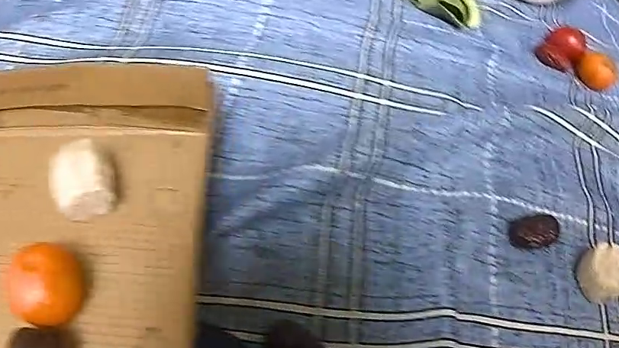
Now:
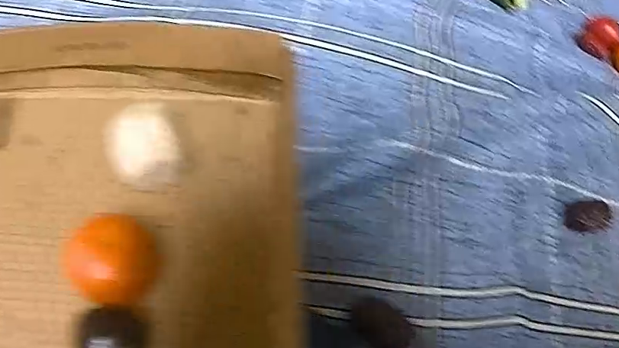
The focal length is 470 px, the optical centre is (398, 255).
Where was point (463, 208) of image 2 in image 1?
[392, 230]
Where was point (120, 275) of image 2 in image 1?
[51, 298]
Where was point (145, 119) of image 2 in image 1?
[79, 154]
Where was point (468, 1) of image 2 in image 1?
[416, 22]
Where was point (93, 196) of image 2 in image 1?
[36, 226]
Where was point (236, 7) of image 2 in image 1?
[180, 43]
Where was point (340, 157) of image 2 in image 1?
[263, 184]
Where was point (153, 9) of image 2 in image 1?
[104, 49]
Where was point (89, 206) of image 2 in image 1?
[34, 236]
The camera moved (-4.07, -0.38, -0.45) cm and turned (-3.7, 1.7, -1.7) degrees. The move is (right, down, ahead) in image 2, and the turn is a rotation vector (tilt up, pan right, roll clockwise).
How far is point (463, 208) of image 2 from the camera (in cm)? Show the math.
Match in image 1: (392, 230)
Lens distortion: small
Corrected for the turn = (392, 230) rotated by (3.7, -1.7, 1.7) degrees = (379, 199)
Disparity in x = 379 - 463 = -84 px
Pixels from centre = 379 - 398 = -19 px
Depth = (focal length * move right - pixels from centre * move ahead) / disparity = (470 * (-4.07) - (-19) * (-0.45)) / (-84) = (-1912.9 - 8.55) / (-84) = -1921.45 / (-84) = 22.9 cm
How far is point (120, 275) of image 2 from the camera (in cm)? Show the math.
Match in image 1: (51, 298)
Lens distortion: too large to triangulate
Estimated depth ≈ 13.6 cm
